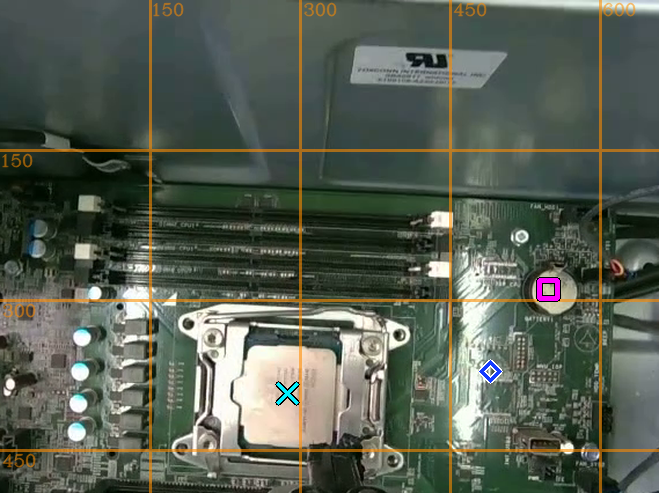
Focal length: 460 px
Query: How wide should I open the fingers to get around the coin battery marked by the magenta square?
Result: roughly 23 millimetres
